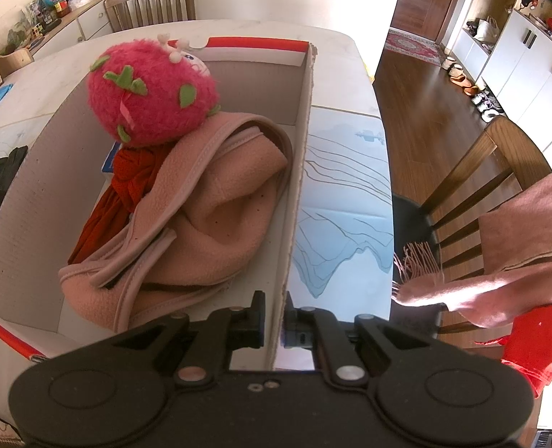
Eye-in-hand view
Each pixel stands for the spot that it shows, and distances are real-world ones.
Prompt: how far apart the spot at column 145, row 112 and the spot at column 111, row 78
Response: 3.3 cm.

Prompt: What's farther from the viewpoint: the spot at column 485, row 103 or the spot at column 190, row 141?
Response: The spot at column 485, row 103.

Prompt: depth of the spot at column 228, row 283
Response: 20.1 cm.

Prompt: I need to know which is nearer the camera, the spot at column 195, row 310 or the spot at column 111, row 78.
Response: The spot at column 111, row 78.

Prompt: Estimate the camera's range to the spot at column 145, row 112.
Response: 13.4 cm.

Prompt: What is the true 3D distance from the spot at column 475, row 167 to the spot at column 190, row 141?
Response: 56.2 cm.

